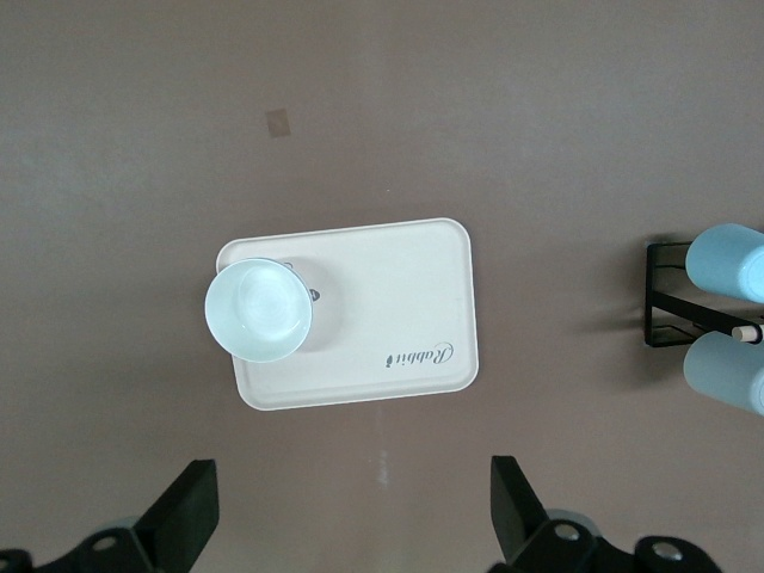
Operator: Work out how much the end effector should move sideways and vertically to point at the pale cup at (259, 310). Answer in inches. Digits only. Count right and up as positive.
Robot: (-5.6, 0.2)
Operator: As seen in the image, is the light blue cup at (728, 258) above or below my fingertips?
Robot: above
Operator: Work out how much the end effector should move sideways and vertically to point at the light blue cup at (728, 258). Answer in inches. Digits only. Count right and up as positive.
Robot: (13.2, 2.7)
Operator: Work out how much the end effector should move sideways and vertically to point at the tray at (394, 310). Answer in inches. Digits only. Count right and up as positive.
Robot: (0.8, 0.1)
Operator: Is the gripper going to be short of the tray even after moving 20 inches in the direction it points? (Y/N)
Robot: N
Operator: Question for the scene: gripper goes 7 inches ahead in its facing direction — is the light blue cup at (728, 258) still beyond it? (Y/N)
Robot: Y
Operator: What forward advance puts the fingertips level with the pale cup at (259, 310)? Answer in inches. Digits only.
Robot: 15.4
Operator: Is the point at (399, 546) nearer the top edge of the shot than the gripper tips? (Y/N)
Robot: N
